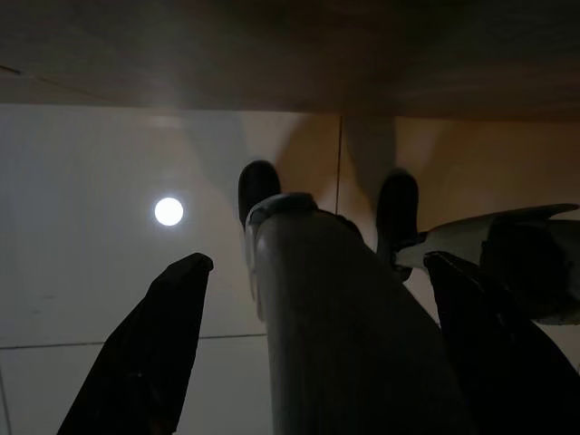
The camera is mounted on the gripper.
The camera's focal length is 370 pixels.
Of the two, the tiled floor seen at (82, 273) and pixel (175, 312), which is closest to the camera?
Pixel (175, 312)
What's the camera's distance to pixel (257, 141)?
About 22.6in
Estimate the distance from the camera to pixel (28, 409).
About 25.2in
How far is pixel (265, 146) from where the picture was taken?
About 22.7in
